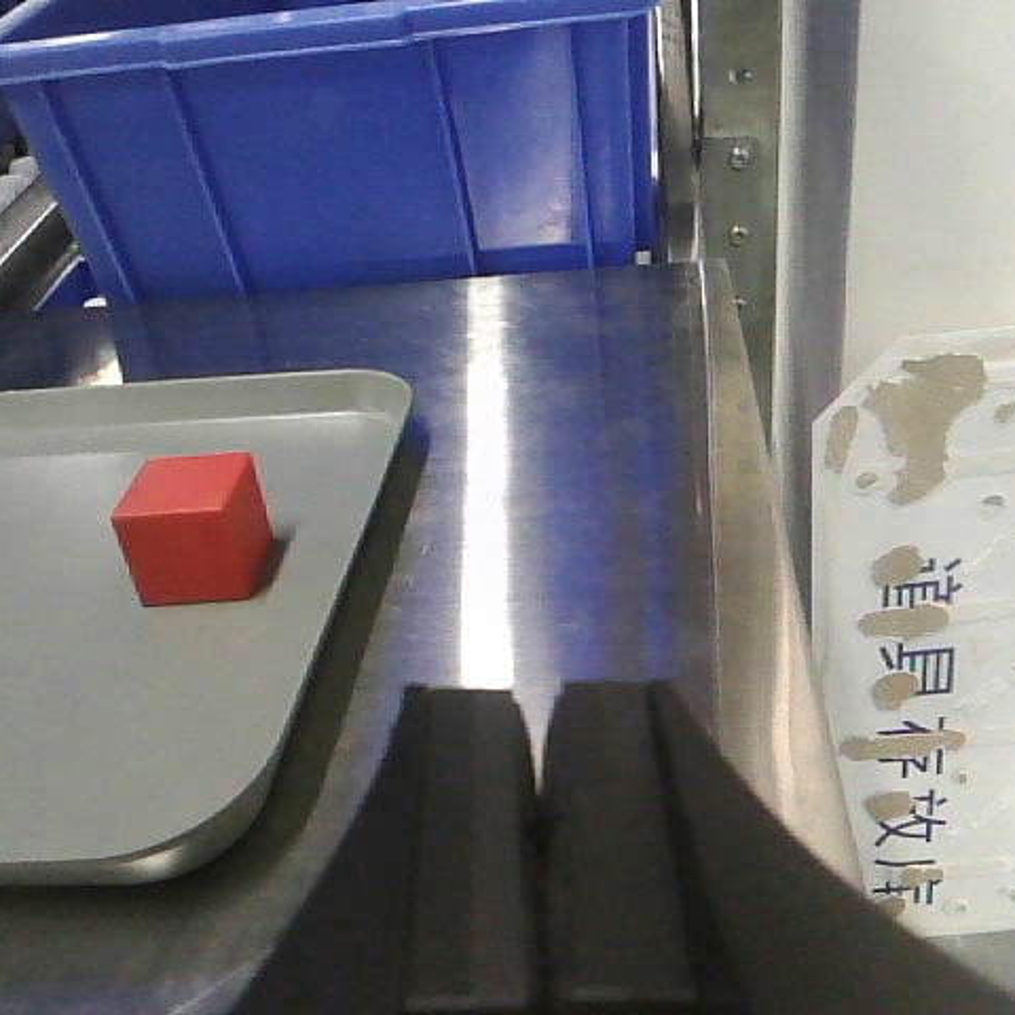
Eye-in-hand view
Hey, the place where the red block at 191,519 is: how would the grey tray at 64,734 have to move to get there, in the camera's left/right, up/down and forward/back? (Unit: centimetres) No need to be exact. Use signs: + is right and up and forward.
3, 6, 2
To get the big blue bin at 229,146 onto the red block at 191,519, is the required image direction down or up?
down
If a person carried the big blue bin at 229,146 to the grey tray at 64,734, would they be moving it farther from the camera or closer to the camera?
closer
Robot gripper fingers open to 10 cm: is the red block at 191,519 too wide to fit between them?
No
